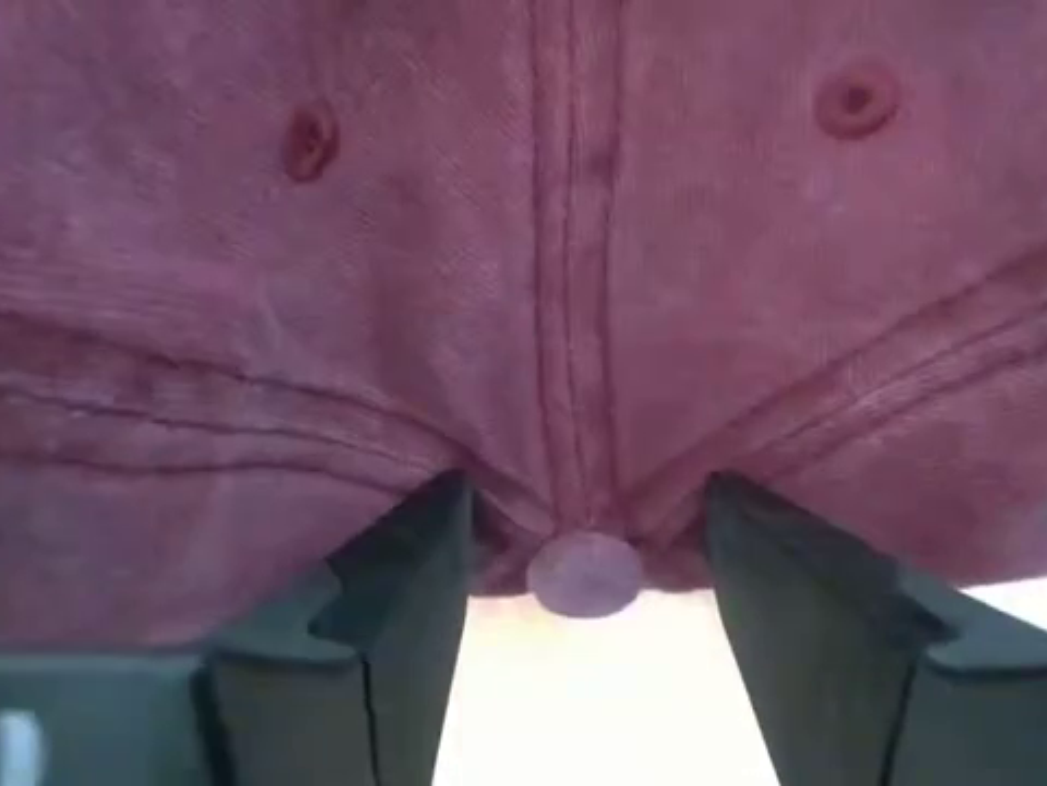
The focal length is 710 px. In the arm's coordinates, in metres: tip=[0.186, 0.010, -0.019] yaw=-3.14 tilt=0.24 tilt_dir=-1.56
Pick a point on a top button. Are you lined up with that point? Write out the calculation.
Top button: pixel (585, 573)
Going straight down, the gripper lands at: (596, 513)
Offset right in the image ≈ -0.001 m
Offset up in the image ≈ -0.010 m
Image right, in the arm's axes = (cos(yaw), sin(yaw)) = (cos(-3.14), sin(-3.14)) = (-1.000, -0.002)
Image up, in the arm's axes = (-sin(yaw), cos(yaw)) = (0.002, -1.000)
Move = offset right × image right + offset up × image up = -0.001 × (-1.000, -0.002) + (-0.010) × (0.002, -1.000) = (0.001, 0.010) m
Target = tip + move = (0.186, 0.010) + (0.001, 0.010) = (0.187, 0.020) m
Distance to move = √(0.001² + 0.010²) = 0.010 m
Lined up (within 0.02 m)? 0.010 < 0.02, so yes
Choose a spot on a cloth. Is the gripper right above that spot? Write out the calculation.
Cloth: pixel (271, 426)
Going straight down, the gripper lands at: (596, 513)
Offset right in the image ≈ -0.050 m
Offset up in the image ≈ 0.013 m
Image right, in the arm's axes = (cos(yaw), sin(yaw)) = (cos(-3.14), sin(-3.14)) = (-1.000, -0.002)
Image up, in the arm's axes = (-sin(yaw), cos(yaw)) = (0.002, -1.000)
Move = offset right × image right + offset up × image up = -0.050 × (-1.000, -0.002) + 0.013 × (0.002, -1.000) = (0.050, -0.013) m
Target = tip + move = (0.186, 0.010) + (0.050, -0.013) = (0.236, -0.003) m
Distance to move = √(0.050² + (-0.013)²) = 0.052 m
Lined up (within 0.02 m)? 0.052 ≥ 0.02, so no
